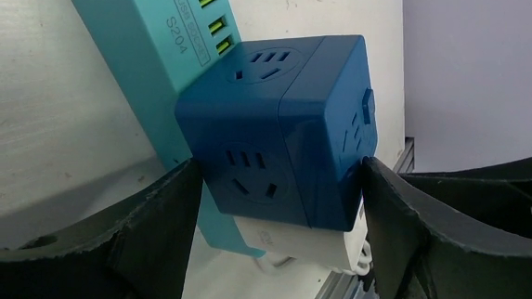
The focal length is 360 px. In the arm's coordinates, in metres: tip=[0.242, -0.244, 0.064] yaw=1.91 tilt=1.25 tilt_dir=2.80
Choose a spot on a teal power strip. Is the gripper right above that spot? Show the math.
Teal power strip: at (131, 9)
Where the gripper would land: (173, 152)
Error right in the picture ≈ -0.045 m
Error up in the picture ≈ 0.056 m
Picture right, in the arm's axes = (cos(yaw), sin(yaw)) = (cos(1.91), sin(1.91)) = (-0.333, 0.943)
Picture up, in the arm's axes = (-sin(yaw), cos(yaw)) = (-0.943, -0.333)
Move = error right × picture right + error up × picture up = -0.045 × (-0.333, 0.943) + 0.056 × (-0.943, -0.333) = (-0.038, -0.061) m
New position = tip + move = (0.242, -0.244) + (-0.038, -0.061) = (0.204, -0.305) m
Distance to move = √((-0.038)² + (-0.061)²) = 0.072 m
Lined up (within 0.02 m)? 0.072 ≥ 0.02, so no
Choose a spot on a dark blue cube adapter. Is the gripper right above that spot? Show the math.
Dark blue cube adapter: at (279, 128)
Where the gripper would land: (173, 152)
Error right in the picture ≈ -0.029 m, ignoring height (the point only appears right of the landing spot because of the viewpoint)
Error up in the picture ≈ 0.018 m
Picture right, in the arm's axes = (cos(yaw), sin(yaw)) = (cos(1.91), sin(1.91)) = (-0.333, 0.943)
Picture up, in the arm's axes = (-sin(yaw), cos(yaw)) = (-0.943, -0.333)
Move = error right × picture right + error up × picture up = -0.029 × (-0.333, 0.943) + 0.018 × (-0.943, -0.333) = (-0.007, -0.033) m
New position = tip + move = (0.242, -0.244) + (-0.007, -0.033) = (0.235, -0.277) m
Distance to move = √((-0.007)² + (-0.033)²) = 0.034 m
Lined up (within 0.02 m)? 0.034 ≥ 0.02, so no
